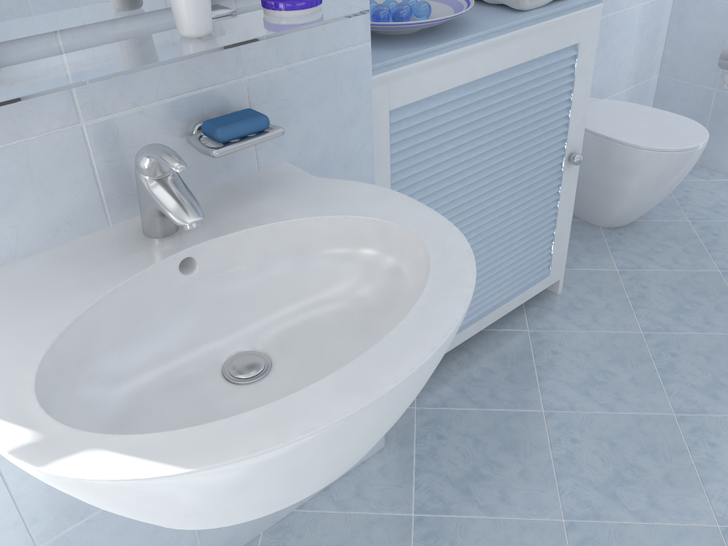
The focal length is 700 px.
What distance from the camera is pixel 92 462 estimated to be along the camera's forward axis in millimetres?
653

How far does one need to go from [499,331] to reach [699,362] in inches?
21.9

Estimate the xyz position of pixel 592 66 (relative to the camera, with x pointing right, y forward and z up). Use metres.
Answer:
(0.60, 1.84, 0.55)

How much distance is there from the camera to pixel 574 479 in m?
1.64

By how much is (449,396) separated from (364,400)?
4.02ft

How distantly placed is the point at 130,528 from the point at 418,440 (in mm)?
738

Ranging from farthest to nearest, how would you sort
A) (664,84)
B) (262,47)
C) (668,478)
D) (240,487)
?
(664,84) > (668,478) > (262,47) > (240,487)

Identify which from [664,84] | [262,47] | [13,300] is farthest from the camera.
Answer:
[664,84]

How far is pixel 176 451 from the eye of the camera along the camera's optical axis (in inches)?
26.1

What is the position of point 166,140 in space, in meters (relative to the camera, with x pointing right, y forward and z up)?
(-0.29, 1.02, 0.19)

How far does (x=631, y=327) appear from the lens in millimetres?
2095

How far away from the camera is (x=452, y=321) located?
802mm

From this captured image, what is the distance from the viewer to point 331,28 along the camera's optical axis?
3.69ft

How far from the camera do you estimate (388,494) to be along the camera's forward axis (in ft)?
5.36

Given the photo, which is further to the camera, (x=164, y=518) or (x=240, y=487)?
(x=164, y=518)

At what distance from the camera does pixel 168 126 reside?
3.32 ft

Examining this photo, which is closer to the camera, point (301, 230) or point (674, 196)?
point (301, 230)

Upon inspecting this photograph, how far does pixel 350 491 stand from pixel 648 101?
87.0 inches

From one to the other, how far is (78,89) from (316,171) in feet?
1.43

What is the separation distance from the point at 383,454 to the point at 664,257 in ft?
4.23

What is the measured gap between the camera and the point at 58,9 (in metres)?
0.85

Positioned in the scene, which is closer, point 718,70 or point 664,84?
point 718,70

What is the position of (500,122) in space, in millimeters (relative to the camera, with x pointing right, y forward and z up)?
(330, 1689, 365)
